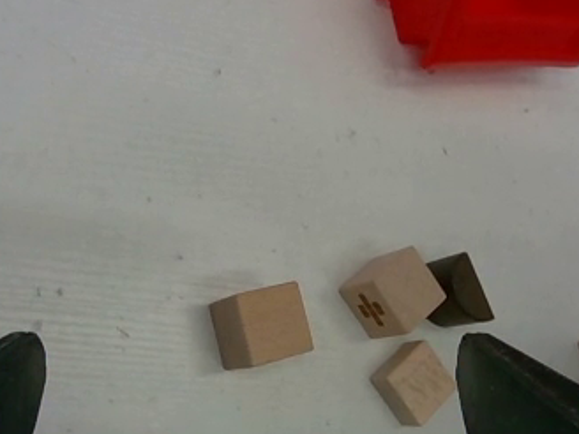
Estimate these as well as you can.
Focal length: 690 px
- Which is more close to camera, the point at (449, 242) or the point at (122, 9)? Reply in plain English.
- The point at (122, 9) is in front.
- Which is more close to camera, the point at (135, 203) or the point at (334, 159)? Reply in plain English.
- The point at (135, 203) is in front.
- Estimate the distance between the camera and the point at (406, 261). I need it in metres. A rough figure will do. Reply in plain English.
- Its depth is about 0.32 m.
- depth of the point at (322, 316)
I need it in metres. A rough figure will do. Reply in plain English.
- Roughly 0.32 m from the viewpoint.
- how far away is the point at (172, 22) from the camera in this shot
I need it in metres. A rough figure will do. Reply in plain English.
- 0.33 m or so.
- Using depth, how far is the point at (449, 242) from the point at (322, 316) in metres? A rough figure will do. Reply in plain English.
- 0.09 m or so.
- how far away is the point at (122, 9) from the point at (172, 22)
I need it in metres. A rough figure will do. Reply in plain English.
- It comes to 0.02 m.
